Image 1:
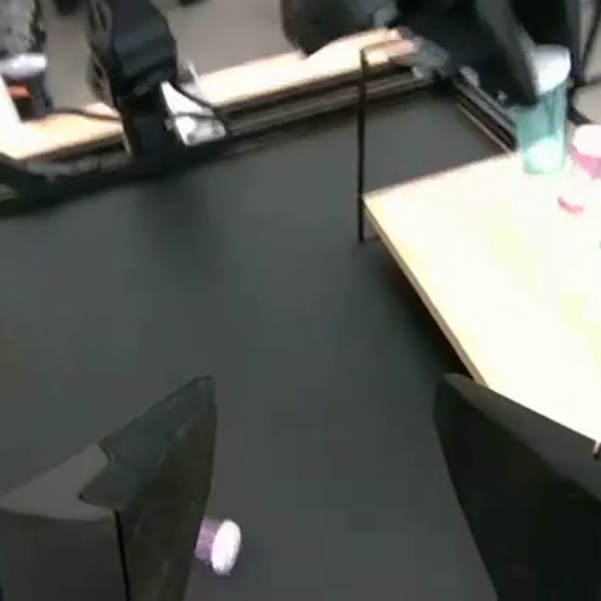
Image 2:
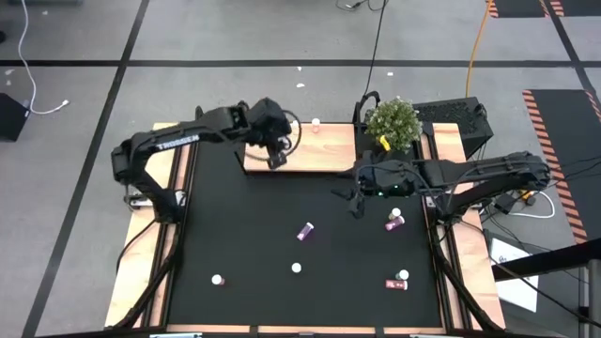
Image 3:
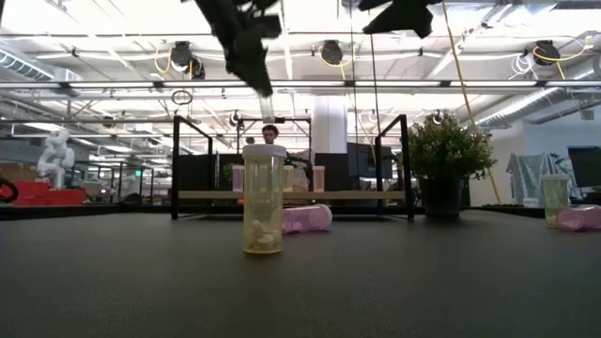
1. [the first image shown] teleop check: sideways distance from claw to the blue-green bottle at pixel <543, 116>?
right 0.123 meters
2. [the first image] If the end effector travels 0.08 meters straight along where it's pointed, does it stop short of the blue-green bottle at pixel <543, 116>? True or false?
true
